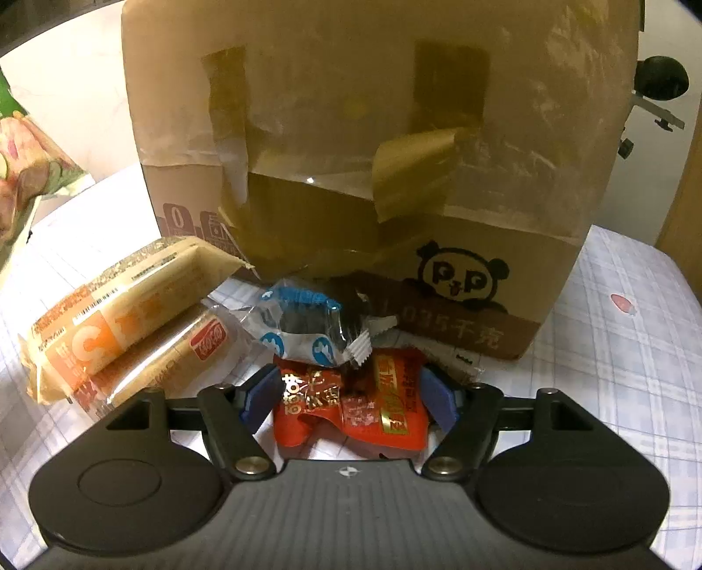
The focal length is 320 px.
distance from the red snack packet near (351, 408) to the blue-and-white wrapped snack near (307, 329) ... 42 millimetres
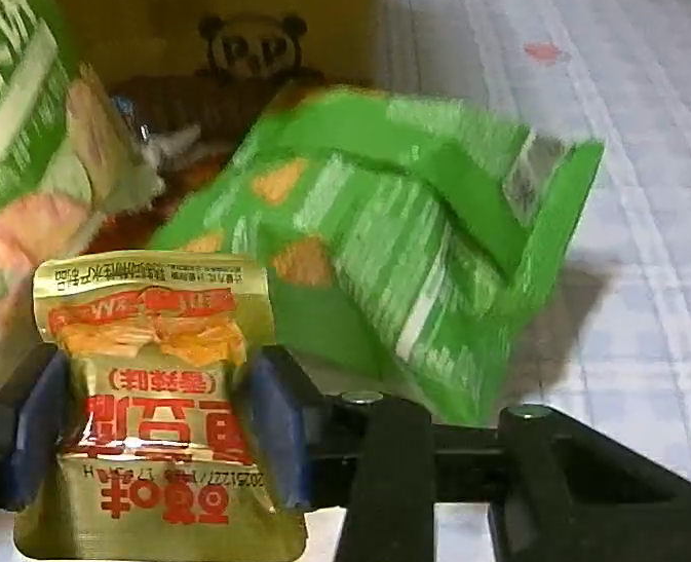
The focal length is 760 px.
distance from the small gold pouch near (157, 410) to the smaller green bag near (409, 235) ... 107 millimetres
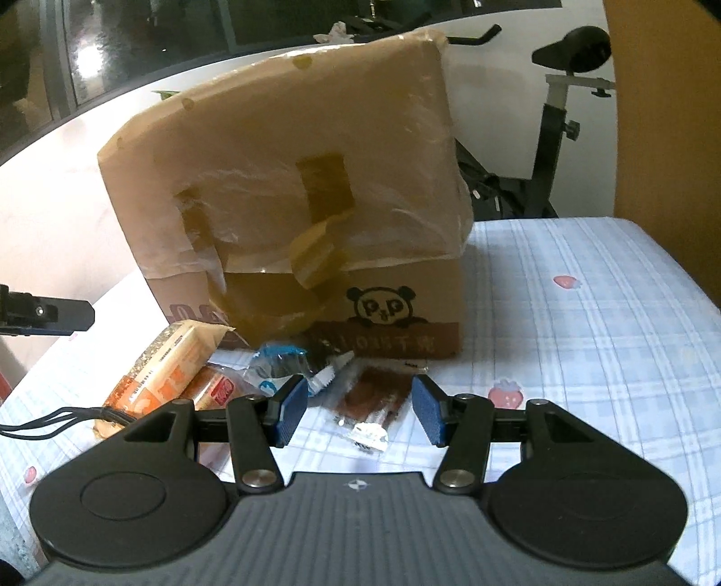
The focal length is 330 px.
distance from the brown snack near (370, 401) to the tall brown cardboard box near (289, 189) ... 151 millimetres
